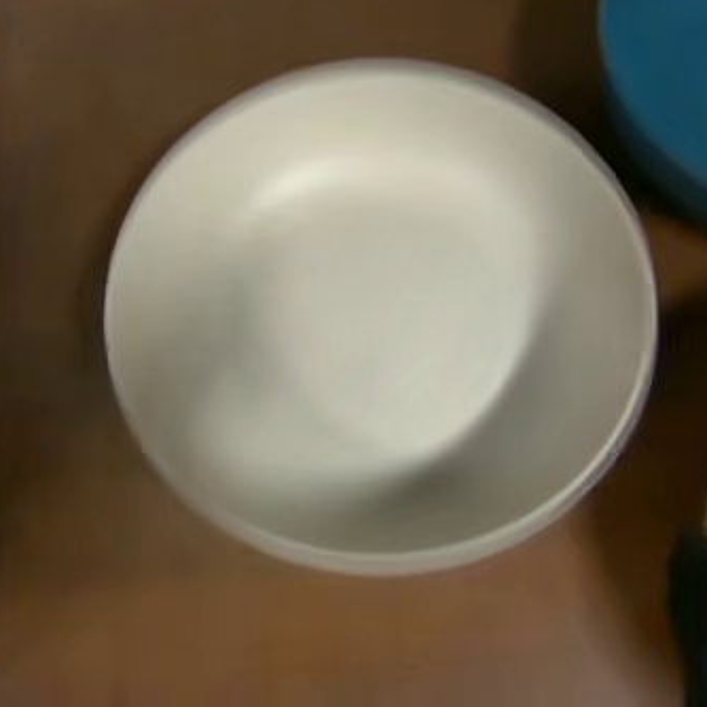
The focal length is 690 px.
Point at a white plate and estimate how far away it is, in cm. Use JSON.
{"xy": [379, 301], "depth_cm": 30.5}
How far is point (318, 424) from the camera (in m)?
0.285
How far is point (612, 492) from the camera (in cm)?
26.4
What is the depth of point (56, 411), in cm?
29.9
